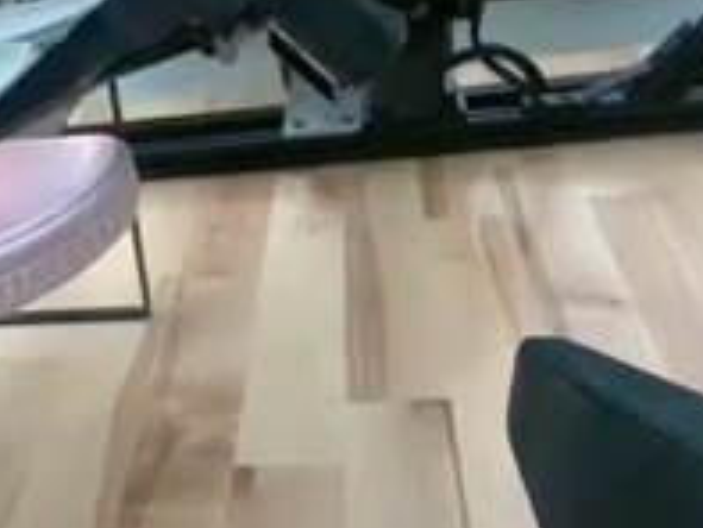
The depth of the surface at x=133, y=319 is 22.5 inches.
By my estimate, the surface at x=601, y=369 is 4.1 inches from the camera.
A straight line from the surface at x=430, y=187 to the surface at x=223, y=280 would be 5.6 inches long.
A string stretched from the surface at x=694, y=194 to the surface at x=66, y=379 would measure 13.2 inches.
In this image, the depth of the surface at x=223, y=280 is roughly 23.8 inches.
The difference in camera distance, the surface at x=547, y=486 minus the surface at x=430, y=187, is -22.6 inches.
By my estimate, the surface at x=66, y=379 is 20.8 inches from the camera.
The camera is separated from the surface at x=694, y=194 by 25.5 inches.
